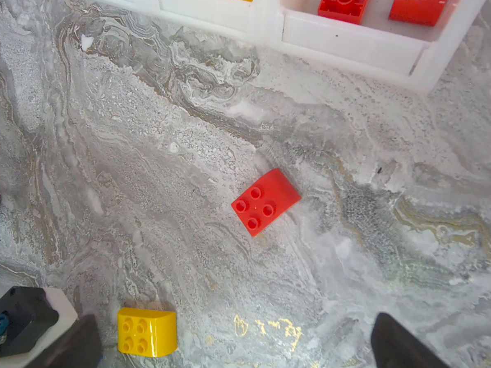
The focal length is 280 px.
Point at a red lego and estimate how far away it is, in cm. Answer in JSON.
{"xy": [268, 199], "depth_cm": 22.1}
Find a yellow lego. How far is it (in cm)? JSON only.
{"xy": [147, 327], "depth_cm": 25.3}
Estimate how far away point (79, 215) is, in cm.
31.8
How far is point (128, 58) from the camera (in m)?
0.307
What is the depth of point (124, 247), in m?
0.292
